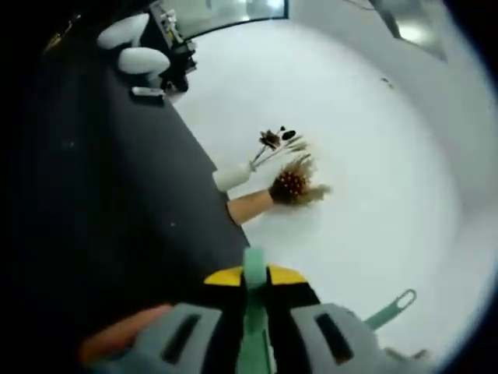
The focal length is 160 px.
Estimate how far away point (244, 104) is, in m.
0.81
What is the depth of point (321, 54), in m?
0.95
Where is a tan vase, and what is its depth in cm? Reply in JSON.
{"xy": [244, 208], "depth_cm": 50.0}
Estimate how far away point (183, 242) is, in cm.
15.3
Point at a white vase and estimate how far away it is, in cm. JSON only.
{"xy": [229, 177], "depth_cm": 50.9}
